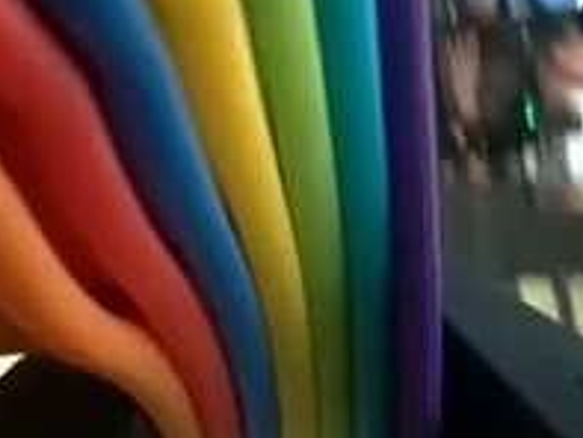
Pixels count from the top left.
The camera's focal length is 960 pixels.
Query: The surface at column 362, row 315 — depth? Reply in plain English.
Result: I'd say 0.080 m.
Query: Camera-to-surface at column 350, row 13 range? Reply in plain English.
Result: Approximately 0.068 m.
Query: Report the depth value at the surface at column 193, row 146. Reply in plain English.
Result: Depth: 0.070 m.
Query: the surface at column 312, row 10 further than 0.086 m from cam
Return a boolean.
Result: False
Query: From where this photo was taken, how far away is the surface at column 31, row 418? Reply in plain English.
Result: The depth is 0.065 m.
